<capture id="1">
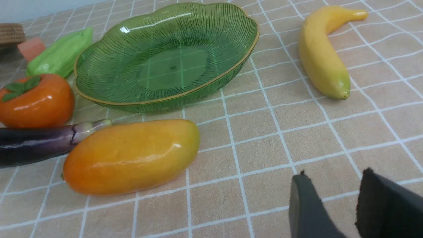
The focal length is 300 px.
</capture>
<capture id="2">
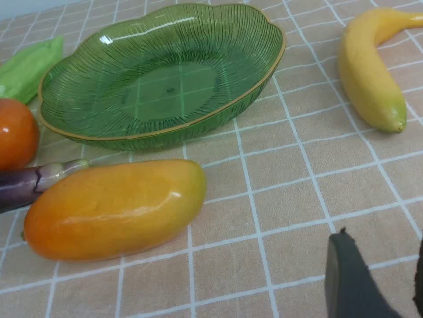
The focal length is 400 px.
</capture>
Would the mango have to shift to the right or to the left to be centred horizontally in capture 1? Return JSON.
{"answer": "right"}
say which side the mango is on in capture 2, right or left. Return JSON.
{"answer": "left"}
